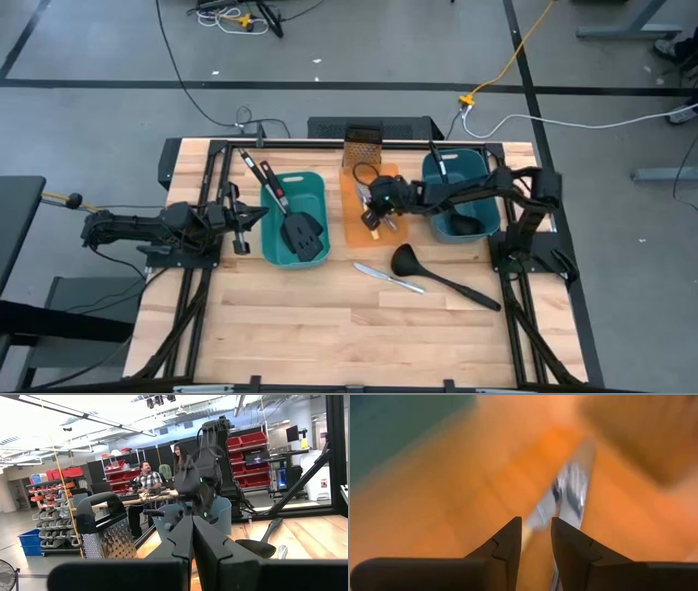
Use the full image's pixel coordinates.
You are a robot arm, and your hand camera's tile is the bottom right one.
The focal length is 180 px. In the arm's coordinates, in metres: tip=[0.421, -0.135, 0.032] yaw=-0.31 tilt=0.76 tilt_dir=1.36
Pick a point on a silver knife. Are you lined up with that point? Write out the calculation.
Silver knife: at (570, 501)
Going straight down, the gripper lands at: (540, 535)
Offset right in the picture ≈ 0.028 m
Offset up in the picture ≈ 0.029 m
Picture right, in the arm's axes = (cos(yaw), sin(yaw)) = (cos(-0.31), sin(-0.31)) = (0.952, -0.305)
Picture up, in the arm's axes = (-sin(yaw), cos(yaw)) = (0.305, 0.952)
Move = offset right × picture right + offset up × picture up = 0.028 × (0.952, -0.305) + 0.029 × (0.305, 0.952) = (0.036, 0.019) m
New position = tip + move = (0.421, -0.135) + (0.036, 0.019) = (0.457, -0.116) m
Distance to move = √(0.036² + 0.019²) = 0.041 m
Lined up (within 0.02 m)? 0.041 ≥ 0.02, so no
